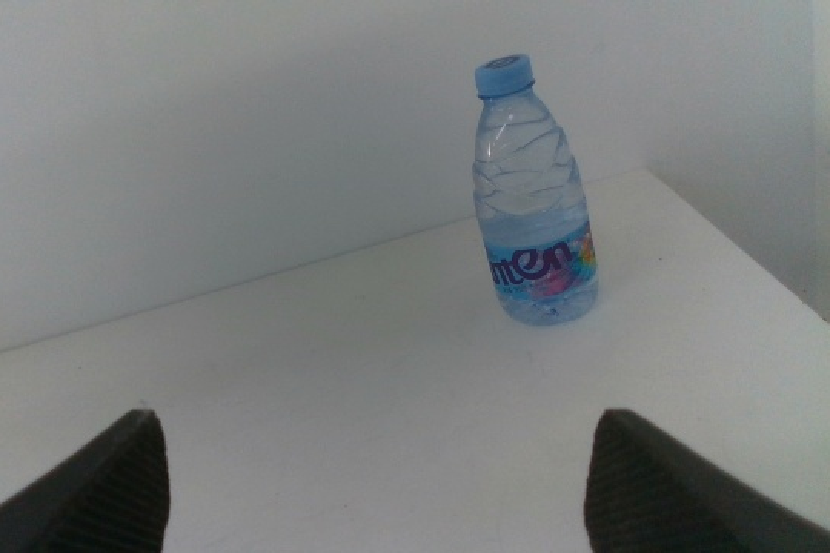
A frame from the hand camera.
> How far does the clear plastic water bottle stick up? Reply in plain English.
It's 6.4 in tall.
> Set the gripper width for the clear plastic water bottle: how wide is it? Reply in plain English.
About 2.4 in across.
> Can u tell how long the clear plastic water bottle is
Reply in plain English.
6.5 in or so.
